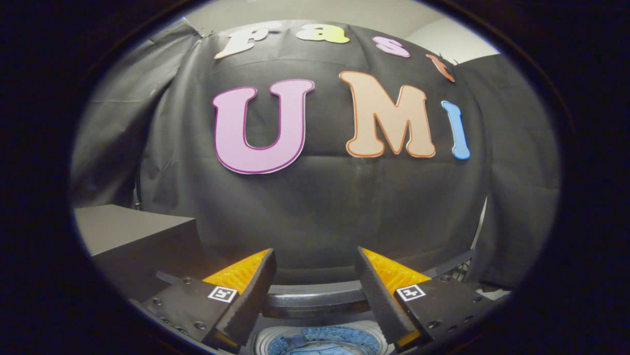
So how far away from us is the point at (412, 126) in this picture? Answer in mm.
Around 450 mm.
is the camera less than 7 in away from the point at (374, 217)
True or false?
False.
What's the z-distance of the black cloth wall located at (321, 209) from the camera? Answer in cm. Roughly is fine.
Around 42 cm.
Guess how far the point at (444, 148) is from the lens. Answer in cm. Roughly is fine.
Around 47 cm.
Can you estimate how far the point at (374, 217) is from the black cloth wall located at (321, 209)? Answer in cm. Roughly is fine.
Around 15 cm.
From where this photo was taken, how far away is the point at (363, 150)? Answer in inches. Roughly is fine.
Around 17 in.
